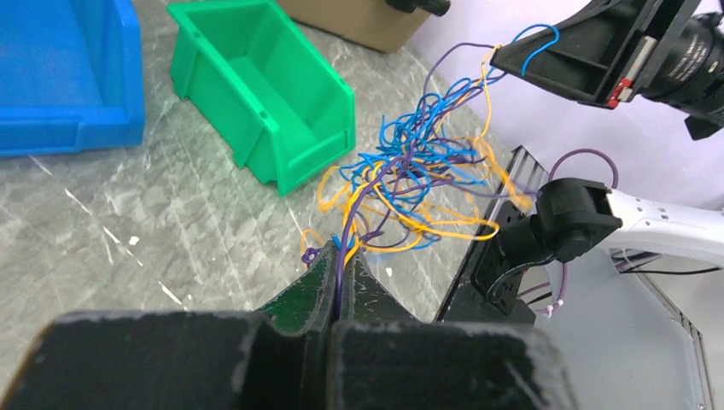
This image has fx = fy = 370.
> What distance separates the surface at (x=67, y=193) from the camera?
27.3 cm
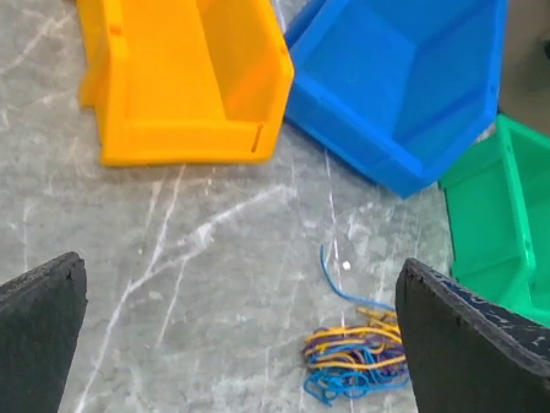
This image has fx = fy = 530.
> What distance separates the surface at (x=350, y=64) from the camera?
50.7 cm
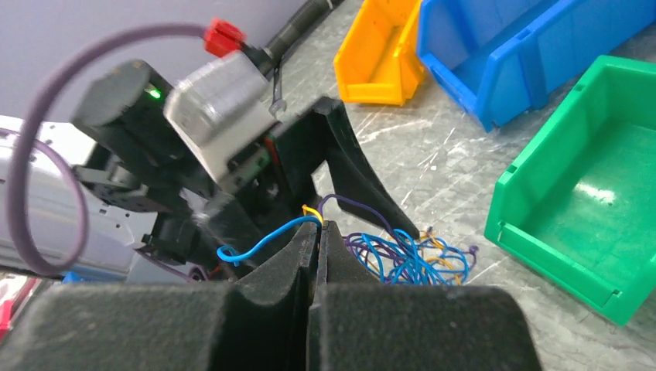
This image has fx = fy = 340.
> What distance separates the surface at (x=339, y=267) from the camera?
8.9 cm
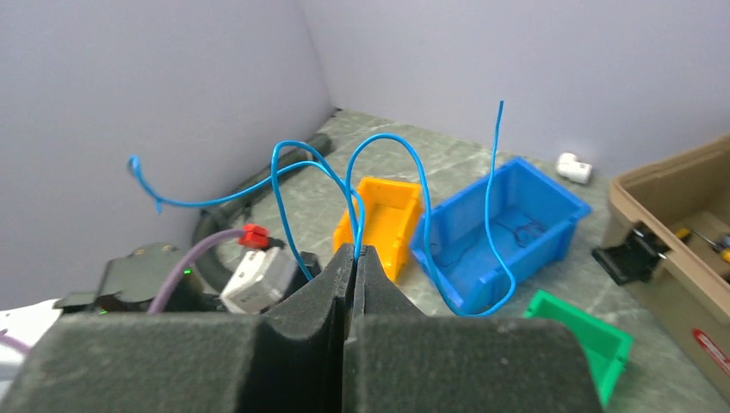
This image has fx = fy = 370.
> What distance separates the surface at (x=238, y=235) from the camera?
29.7 cm
